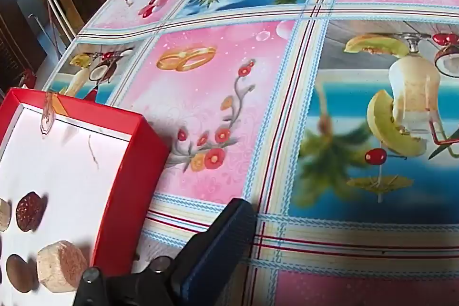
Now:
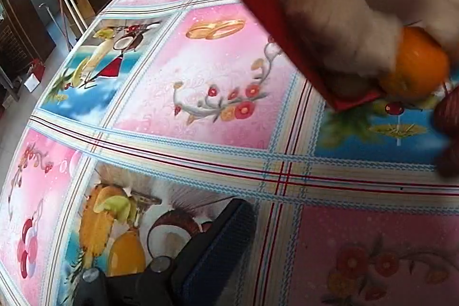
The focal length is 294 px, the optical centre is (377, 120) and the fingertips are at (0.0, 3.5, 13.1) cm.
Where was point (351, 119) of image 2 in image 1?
[327, 171]
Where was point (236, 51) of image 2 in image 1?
[205, 87]
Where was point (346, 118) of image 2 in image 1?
[322, 169]
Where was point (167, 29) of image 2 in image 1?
[139, 56]
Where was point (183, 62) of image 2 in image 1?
[154, 97]
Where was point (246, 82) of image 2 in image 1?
[215, 124]
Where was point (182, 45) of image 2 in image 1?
[153, 77]
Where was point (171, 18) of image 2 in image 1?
[144, 44]
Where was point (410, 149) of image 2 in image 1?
[392, 206]
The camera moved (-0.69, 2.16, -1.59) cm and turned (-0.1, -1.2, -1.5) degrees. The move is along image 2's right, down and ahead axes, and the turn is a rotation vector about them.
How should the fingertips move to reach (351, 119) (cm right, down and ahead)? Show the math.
In image 1: (327, 171)
Lens distortion: small
Corrected for the turn = (327, 171) rotated by (0.1, 1.2, 1.5) degrees = (332, 169)
Disparity in y = 169 - 119 = 50 px
Pixels from centre = 169 - 120 = 49 px
Depth = (focal length × move down - pixels from centre × move ahead) / disparity = (294 × 2.16 - 49 × (-1.59)) / 50 = (635.04 - (-77.91)) / 50 = 712.95 / 50 = 14.3 cm
Right of the camera = (x - centre x) × depth / focal length = (351 - 377) × 14.3 / 294 = -1.3 cm
Down from the camera = (y - centre y) × depth / focal length = (119 - 120) × 14.3 / 294 = 0.0 cm
From the fingertips = (right, down, depth) - fingertips = (-1.3, 0.0, 14.3) - (0.0, 3.5, 13.1) = (-1.3, -3.5, 1.2) cm
Would closing now pinch that exact spot? no
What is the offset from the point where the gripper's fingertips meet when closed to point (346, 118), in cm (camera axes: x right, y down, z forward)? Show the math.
In image 1: (322, 169)
Lens distortion: small
Corrected for the turn = (322, 169) rotated by (0.1, 1.2, 1.5) degrees = (327, 167)
Disparity in y = 167 - 118 = 49 px
Pixels from centre = 167 - 120 = 47 px
Depth = (focal length × move down - pixels from centre × move ahead) / disparity = (294 × 2.16 - 47 × (-1.59)) / 49 = (635.04 - (-74.73)) / 49 = 709.77 / 49 = 14.5 cm
Right of the camera = (x - centre x) × depth / focal length = (346 - 377) × 14.5 / 294 = -1.5 cm
Down from the camera = (y - centre y) × depth / focal length = (118 - 120) × 14.5 / 294 = -0.1 cm
From the fingertips = (right, down, depth) - fingertips = (-1.5, -0.1, 14.5) - (0.0, 3.5, 13.1) = (-1.5, -3.6, 1.4) cm
Would closing now pinch that exact spot? no
